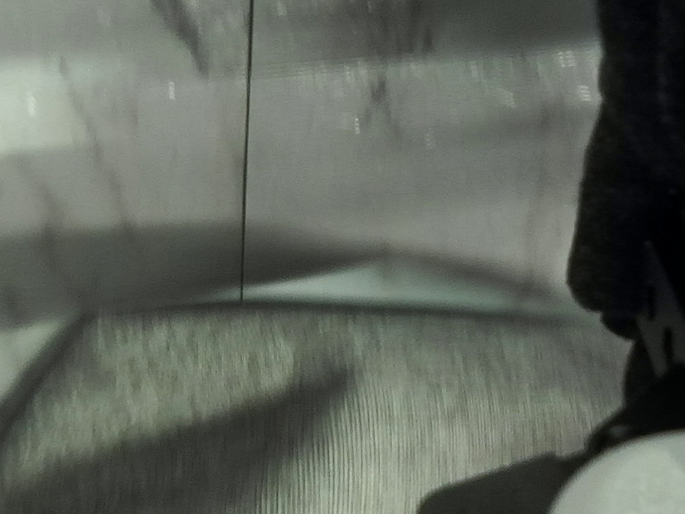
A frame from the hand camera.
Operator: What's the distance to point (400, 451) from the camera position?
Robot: 0.271m
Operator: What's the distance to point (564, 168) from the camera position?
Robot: 0.326m
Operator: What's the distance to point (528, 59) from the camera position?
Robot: 0.284m
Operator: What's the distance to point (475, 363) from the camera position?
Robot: 0.306m
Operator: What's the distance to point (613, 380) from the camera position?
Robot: 0.336m
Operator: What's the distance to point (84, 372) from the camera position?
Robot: 0.291m
